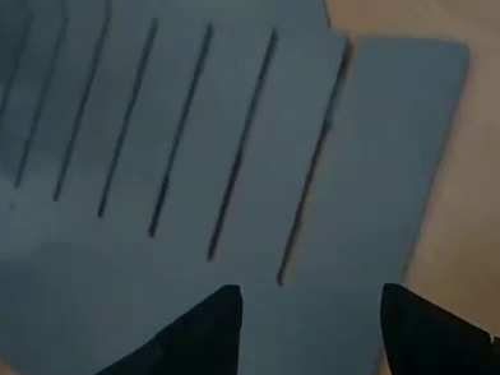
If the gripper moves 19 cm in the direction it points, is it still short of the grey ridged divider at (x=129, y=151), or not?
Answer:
No
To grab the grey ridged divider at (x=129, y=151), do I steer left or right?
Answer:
Left
